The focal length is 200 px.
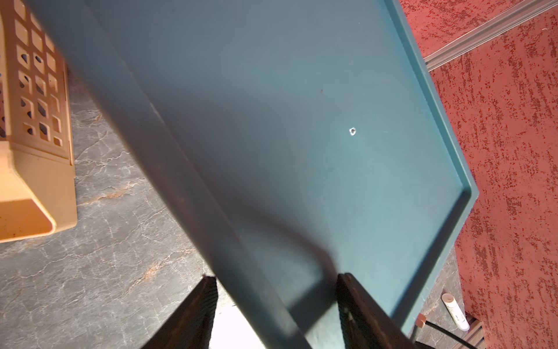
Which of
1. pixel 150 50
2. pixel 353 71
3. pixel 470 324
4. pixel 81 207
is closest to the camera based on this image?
pixel 150 50

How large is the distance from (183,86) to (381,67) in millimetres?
124

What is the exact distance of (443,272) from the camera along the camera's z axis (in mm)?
515

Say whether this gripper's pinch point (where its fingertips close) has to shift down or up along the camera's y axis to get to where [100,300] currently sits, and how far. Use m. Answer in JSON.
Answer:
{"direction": "down", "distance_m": 0.086}

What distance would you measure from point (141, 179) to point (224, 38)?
0.24 metres

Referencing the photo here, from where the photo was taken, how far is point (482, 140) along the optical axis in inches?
20.96

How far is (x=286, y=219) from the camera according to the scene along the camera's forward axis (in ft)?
0.27

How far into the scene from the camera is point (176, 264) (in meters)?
0.26

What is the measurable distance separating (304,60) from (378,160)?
0.07 m

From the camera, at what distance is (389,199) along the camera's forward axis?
11.7 cm

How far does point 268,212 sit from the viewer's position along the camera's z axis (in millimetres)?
79

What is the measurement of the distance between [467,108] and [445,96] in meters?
0.07

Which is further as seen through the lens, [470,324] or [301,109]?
[470,324]

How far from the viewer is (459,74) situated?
0.56 meters

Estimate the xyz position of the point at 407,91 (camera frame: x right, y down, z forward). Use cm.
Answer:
(9.4, -5.5, 14.0)

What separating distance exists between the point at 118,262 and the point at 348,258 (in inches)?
10.65

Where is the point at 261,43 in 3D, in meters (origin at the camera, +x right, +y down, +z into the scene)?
(-0.007, -0.055, 0.089)

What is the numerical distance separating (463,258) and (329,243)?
30.27 inches

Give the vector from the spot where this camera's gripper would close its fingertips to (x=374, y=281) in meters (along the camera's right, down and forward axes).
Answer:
(0.051, 0.003, 0.008)

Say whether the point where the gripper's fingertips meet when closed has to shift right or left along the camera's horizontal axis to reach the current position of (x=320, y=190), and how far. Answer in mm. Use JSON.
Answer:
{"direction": "right", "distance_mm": 21}

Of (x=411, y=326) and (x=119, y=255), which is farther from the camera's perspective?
(x=119, y=255)

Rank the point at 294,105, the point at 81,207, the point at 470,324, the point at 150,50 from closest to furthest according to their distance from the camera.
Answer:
1. the point at 150,50
2. the point at 294,105
3. the point at 81,207
4. the point at 470,324

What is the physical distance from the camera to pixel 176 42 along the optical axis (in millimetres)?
71

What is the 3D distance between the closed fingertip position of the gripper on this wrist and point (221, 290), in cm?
22.7

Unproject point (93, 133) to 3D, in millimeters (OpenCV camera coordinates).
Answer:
(-222, -45, 236)

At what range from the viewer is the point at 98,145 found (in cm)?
23.7

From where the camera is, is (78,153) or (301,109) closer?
(301,109)
